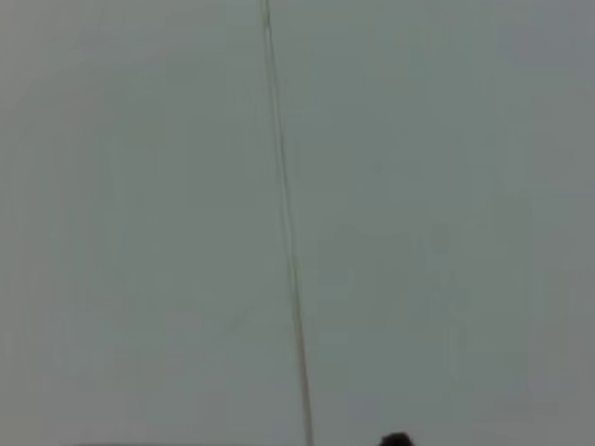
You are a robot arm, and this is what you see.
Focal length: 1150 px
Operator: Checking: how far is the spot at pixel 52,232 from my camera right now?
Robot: Roughly 72.0 centimetres from the viewpoint.
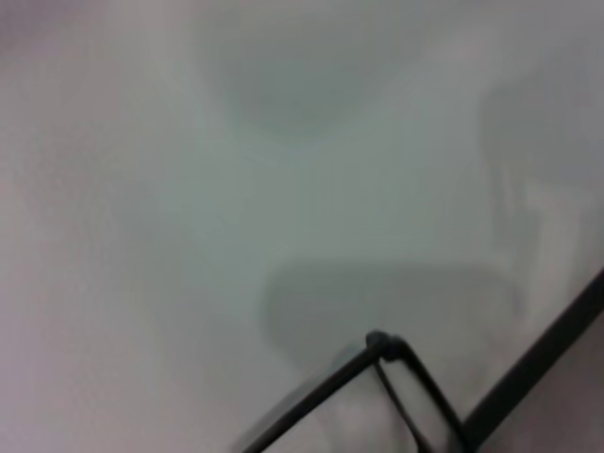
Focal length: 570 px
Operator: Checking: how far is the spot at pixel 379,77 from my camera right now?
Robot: Roughly 22.5 centimetres from the viewpoint.
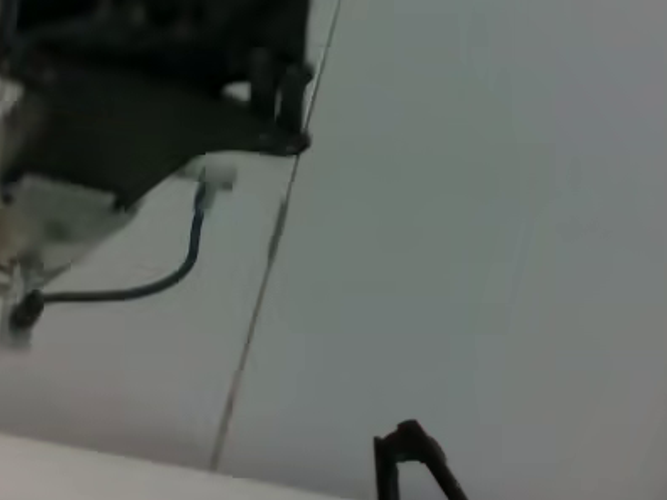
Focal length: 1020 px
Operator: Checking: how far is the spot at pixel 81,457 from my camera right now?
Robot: Roughly 71.1 centimetres from the viewpoint.
